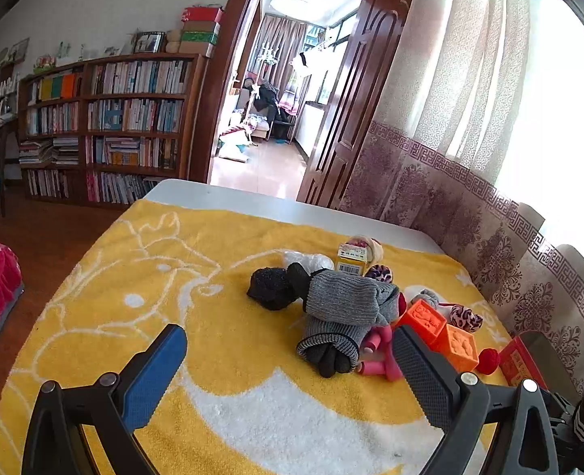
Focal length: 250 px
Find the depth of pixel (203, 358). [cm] Around 20.6 cm.
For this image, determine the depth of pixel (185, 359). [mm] It's 199 mm away.
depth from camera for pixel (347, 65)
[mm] Its depth is about 1300 mm.
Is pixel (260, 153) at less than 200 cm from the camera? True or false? False
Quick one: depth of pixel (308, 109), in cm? It's roughly 400.9 cm from the lens.
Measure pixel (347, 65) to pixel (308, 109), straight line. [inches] Just about 116.2 in.
